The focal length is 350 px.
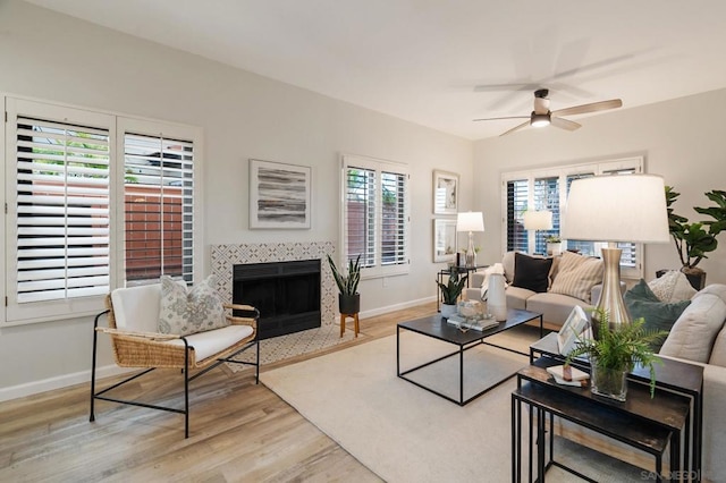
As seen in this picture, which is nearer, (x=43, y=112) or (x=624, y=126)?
(x=43, y=112)

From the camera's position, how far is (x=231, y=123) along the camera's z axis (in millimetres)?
3545

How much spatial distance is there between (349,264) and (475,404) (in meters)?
2.33

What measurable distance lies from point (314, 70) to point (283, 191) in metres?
1.30

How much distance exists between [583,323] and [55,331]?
357 centimetres

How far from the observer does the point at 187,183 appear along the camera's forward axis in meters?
3.27

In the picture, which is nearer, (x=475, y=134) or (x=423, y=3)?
(x=423, y=3)

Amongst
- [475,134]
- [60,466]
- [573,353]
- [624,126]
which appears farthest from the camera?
[475,134]

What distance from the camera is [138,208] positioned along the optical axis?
9.79 feet

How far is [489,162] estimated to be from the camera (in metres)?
6.20

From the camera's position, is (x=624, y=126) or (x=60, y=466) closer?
(x=60, y=466)

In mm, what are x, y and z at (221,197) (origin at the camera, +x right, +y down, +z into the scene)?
(-1417, -438, 3498)

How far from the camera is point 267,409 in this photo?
7.78 ft

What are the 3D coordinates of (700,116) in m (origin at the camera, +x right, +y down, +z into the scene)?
(4.05, -1.51, 4.19)

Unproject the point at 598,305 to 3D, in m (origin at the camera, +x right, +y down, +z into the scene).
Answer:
(1.03, 0.28, 1.53)

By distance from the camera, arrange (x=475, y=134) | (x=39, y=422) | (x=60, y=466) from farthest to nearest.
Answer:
(x=475, y=134)
(x=39, y=422)
(x=60, y=466)

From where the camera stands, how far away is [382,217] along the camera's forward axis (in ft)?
16.2

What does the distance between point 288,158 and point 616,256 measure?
3.29 metres

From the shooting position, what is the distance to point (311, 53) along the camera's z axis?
325 centimetres

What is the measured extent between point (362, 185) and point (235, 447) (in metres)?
3.39

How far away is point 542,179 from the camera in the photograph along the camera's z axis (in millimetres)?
5535

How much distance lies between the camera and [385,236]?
4949 millimetres

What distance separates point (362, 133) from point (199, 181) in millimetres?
2258
